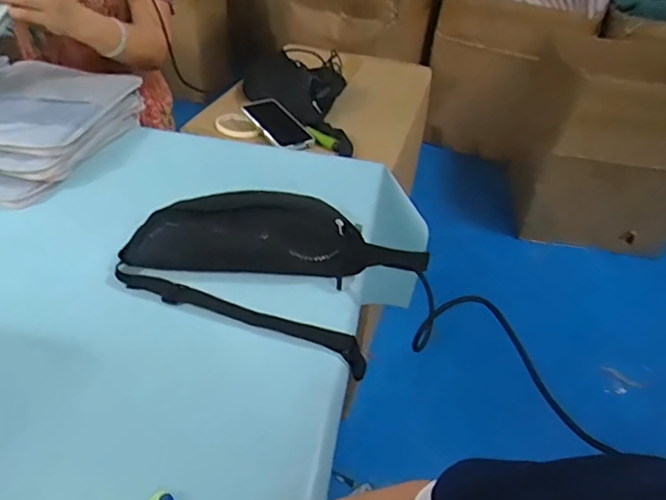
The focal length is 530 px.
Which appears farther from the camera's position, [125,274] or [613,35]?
[613,35]

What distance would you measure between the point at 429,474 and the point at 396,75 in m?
0.872

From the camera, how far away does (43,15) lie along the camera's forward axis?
2.527 ft

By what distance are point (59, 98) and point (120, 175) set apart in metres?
0.185

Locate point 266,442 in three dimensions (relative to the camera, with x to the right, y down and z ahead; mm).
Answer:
(-59, 170, 472)

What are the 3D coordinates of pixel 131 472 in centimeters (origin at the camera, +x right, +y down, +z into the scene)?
(-17.2, 19.0, 45.5)

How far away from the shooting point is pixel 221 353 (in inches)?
20.67

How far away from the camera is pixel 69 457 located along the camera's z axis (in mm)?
459

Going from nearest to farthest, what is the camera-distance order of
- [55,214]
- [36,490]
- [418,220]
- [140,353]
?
[36,490] → [140,353] → [55,214] → [418,220]

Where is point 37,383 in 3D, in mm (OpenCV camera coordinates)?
(-278, 126, 503)

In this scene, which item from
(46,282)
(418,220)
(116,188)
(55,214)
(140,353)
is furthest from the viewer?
(418,220)

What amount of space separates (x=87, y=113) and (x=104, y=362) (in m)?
0.446

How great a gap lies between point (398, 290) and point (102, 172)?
1.787ft

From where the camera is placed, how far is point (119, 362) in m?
0.520

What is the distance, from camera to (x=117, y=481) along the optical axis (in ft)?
1.473

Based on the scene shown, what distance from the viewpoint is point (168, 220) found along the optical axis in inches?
24.28

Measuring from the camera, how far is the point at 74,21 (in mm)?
817

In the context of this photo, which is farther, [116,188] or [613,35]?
[613,35]

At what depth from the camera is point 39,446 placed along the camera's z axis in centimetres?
46.5

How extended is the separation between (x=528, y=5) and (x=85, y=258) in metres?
1.950

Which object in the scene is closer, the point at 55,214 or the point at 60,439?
the point at 60,439

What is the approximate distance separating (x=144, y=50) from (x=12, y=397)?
767mm

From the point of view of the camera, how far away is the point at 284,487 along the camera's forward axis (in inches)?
17.78
